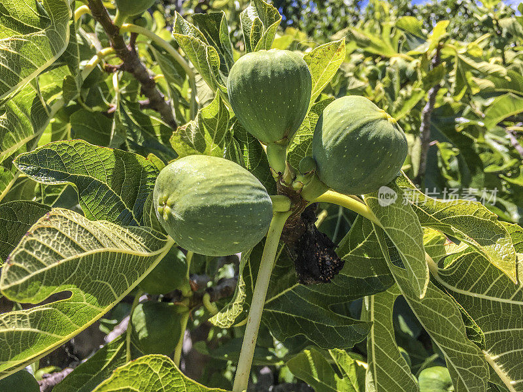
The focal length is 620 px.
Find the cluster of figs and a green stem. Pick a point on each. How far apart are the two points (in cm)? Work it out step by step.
Cluster of figs: at (275, 119), depth ~ 26.5 cm
Green stem: at (365, 213), depth ~ 28.9 cm
Offset across the image ~ 5.9 cm
Depth offset = 28.9 - 26.5 = 2.4 cm
Distance = sqrt(offset across the image**2 + depth offset**2) = sqrt(5.9**2 + 2.4**2) = 6.4 cm
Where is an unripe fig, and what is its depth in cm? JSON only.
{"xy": [212, 206], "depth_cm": 24.0}
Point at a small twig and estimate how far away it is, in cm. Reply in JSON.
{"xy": [427, 123], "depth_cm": 54.4}
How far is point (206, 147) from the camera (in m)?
0.294
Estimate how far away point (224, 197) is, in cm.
24.2
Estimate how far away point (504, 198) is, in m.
0.617
